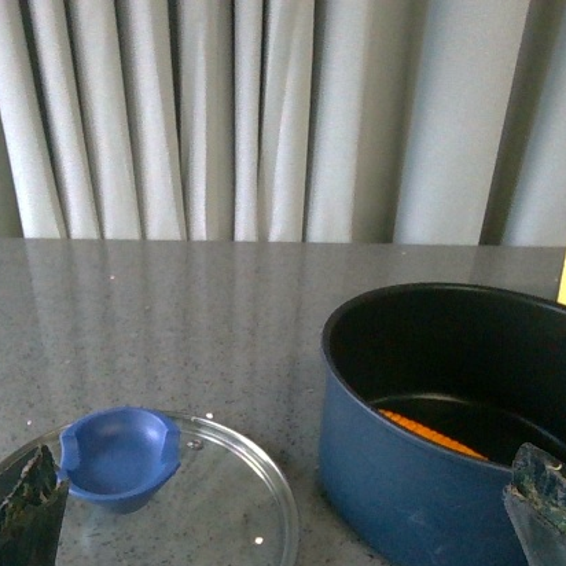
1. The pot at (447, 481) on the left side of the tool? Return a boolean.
False
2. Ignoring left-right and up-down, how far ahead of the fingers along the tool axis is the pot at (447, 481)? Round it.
Approx. 8 cm.
